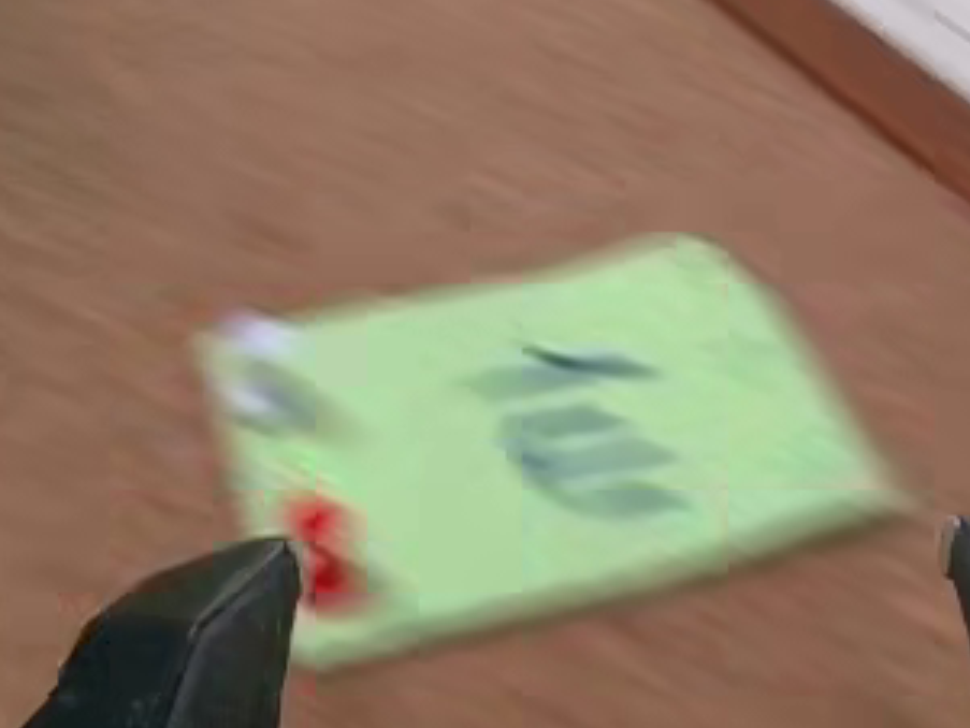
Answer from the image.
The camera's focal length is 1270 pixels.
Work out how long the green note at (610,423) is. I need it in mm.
~81mm

